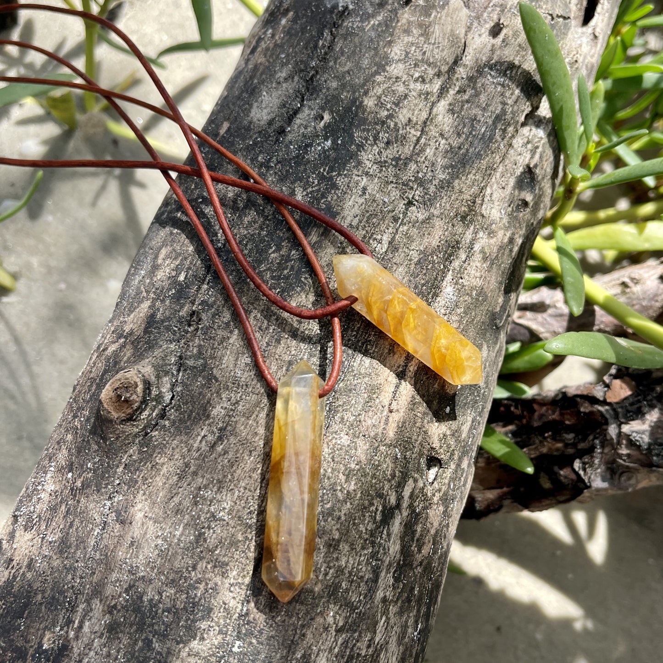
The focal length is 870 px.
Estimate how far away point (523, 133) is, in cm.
19.3
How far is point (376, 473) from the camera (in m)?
0.17
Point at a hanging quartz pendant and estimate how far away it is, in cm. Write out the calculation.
Position in the image: (294, 482)
Opposite edges: (284, 602), (302, 361)
Span in the image = √((302 - 284)² + (602 - 361)²) = 242 px
Real span ≈ 4.5 cm
Depth = focal length · real span / span in the image = 870 · 4.5 / 242 = 16.2 cm
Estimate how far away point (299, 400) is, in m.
0.16
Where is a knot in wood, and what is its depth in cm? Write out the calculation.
Position in the image: (124, 396)
Opposite edges: (108, 418), (138, 372)
Span in the image = √((138 - 108)² + (418 - 372)²) = 55 px
Real span ≈ 1.0 cm
Depth = focal length · real span / span in the image = 870 · 1.0 / 55 = 15.8 cm
